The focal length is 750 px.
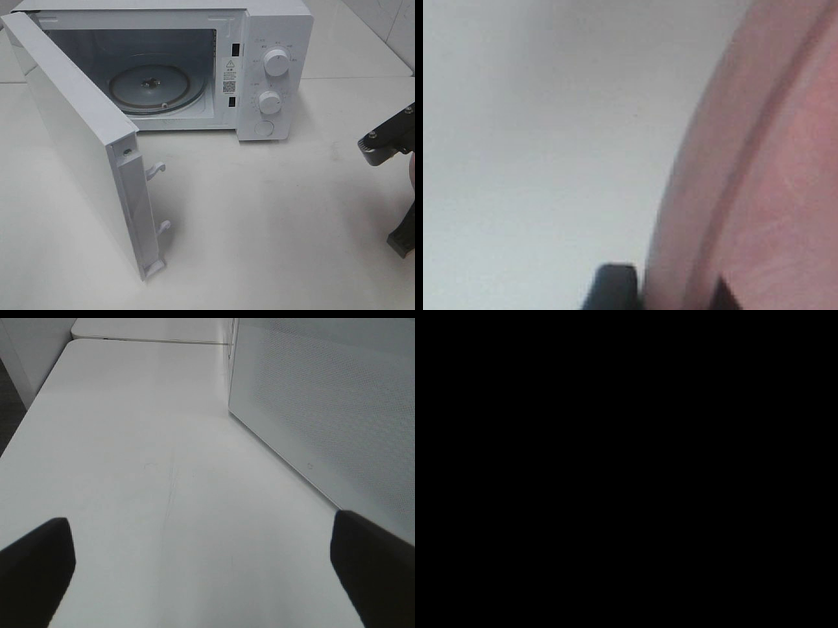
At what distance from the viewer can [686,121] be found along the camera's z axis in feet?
0.788

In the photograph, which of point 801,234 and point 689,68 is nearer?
point 801,234

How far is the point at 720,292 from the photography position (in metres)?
0.105

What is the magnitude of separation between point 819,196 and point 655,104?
4.74 inches

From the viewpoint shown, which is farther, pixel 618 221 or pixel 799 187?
pixel 618 221

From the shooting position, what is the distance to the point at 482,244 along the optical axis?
0.746ft

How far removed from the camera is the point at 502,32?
0.210 metres

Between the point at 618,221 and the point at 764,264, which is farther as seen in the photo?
the point at 618,221

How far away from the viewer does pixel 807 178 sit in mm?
115

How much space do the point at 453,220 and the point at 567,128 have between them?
4.2cm

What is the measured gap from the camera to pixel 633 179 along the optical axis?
0.785 ft

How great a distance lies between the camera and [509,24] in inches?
8.27

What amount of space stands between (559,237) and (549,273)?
0.040 ft

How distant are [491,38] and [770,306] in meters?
0.122

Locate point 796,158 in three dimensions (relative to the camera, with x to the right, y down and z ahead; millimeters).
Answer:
(25, 1, 113)

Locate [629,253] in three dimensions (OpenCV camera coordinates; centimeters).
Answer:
(0.0, 3.2, 24.7)

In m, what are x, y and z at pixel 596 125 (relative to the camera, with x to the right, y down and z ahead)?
(-0.011, -0.009, 0.229)

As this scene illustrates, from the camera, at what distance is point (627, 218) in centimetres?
24.3

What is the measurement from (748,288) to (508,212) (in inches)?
4.84

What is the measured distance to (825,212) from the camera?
12.0cm
